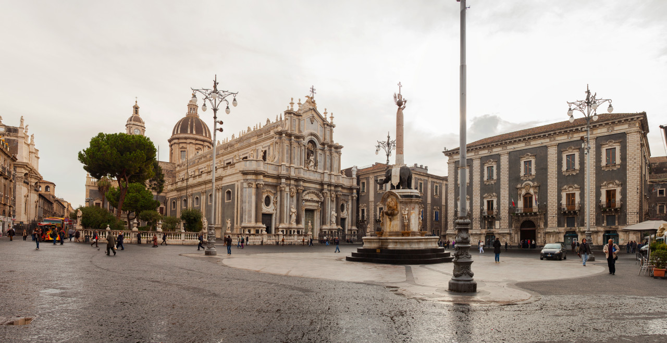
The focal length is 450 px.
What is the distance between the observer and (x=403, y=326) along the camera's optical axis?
24.1 ft

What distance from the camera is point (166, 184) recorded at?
75.4 m

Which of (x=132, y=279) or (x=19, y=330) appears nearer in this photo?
(x=19, y=330)

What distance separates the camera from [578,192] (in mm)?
42562

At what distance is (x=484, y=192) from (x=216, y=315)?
151ft

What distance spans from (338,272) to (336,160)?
146ft

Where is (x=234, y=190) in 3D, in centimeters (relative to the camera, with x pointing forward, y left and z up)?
(5128, 1132, -212)

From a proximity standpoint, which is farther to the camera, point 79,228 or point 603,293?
point 79,228

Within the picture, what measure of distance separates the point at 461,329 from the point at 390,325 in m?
1.15

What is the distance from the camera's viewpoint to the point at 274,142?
54.7m

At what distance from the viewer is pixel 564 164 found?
43844 millimetres

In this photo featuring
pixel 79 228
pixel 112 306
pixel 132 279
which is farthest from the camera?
pixel 79 228

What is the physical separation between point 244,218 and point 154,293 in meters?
39.7

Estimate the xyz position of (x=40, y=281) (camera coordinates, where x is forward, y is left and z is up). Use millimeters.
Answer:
(11719, 7679, -2887)

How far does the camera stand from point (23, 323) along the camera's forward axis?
699 centimetres

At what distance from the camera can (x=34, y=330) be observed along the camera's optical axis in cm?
659

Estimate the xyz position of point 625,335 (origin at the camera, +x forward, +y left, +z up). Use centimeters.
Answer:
(696, -454, -255)

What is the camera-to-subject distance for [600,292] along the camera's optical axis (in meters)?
11.9

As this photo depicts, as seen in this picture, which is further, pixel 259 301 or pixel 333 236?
pixel 333 236

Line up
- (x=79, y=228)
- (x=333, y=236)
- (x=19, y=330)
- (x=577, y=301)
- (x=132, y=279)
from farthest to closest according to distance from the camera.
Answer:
(x=333, y=236)
(x=79, y=228)
(x=132, y=279)
(x=577, y=301)
(x=19, y=330)

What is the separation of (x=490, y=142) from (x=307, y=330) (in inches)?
1829

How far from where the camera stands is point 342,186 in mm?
60250

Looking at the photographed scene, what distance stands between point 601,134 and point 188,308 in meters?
43.3
